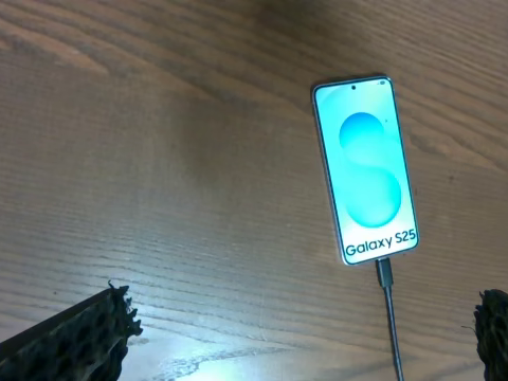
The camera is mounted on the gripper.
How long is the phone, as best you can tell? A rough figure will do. About 15 cm
